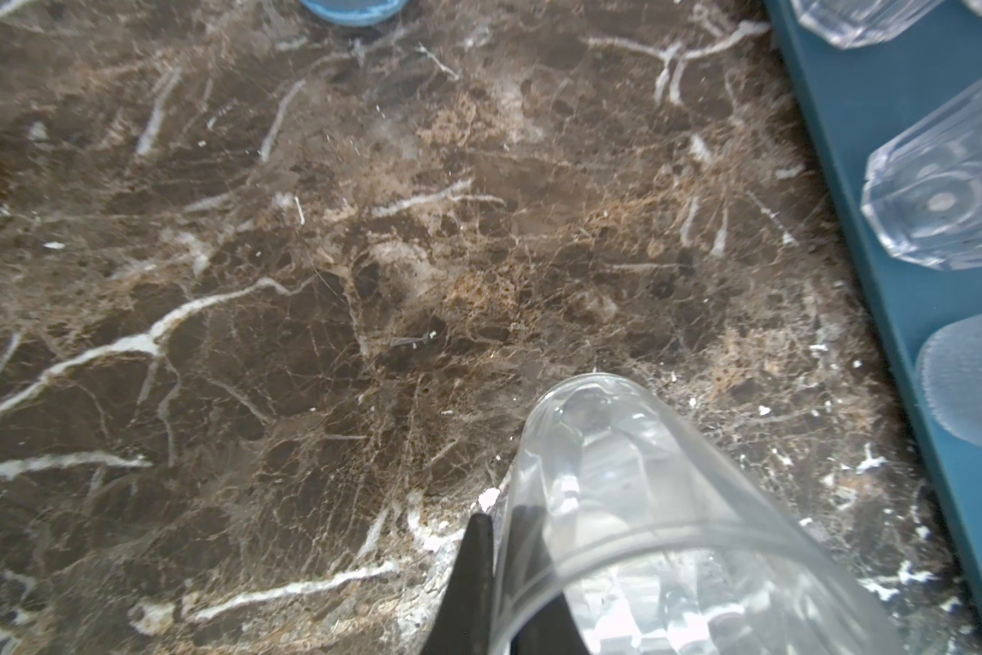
The blue tray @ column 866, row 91 - up or down from the tool axis in the wrist image? -> Up.
How much do the fingers need to go left or right to get in line with the blue tray? In mm, please. Roughly is fine. -> 183 mm right.
how much further does the gripper need to advance to be level with the blue tray
In mm, please. Roughly is fine. -> ~150 mm.
